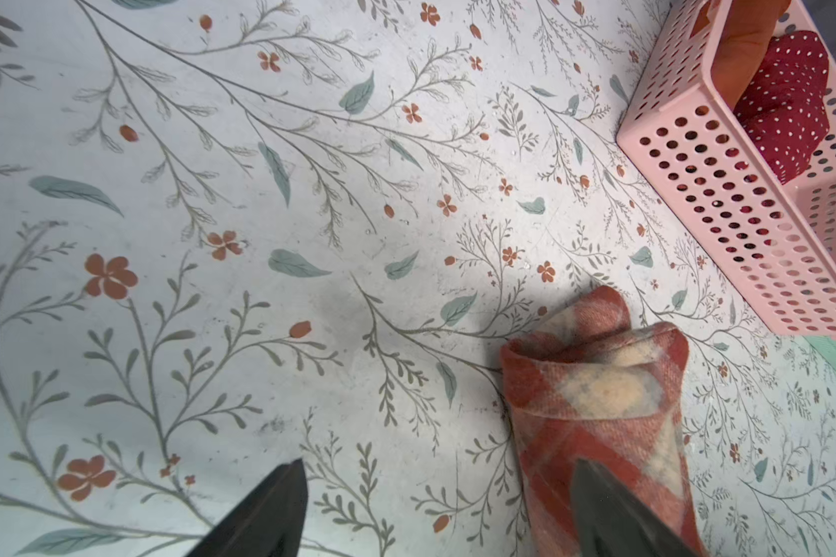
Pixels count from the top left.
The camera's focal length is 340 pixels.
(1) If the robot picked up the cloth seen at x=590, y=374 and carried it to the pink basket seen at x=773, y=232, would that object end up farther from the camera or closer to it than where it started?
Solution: farther
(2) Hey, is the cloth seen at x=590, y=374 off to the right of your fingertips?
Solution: yes
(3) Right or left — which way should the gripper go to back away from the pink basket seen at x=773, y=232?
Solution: left
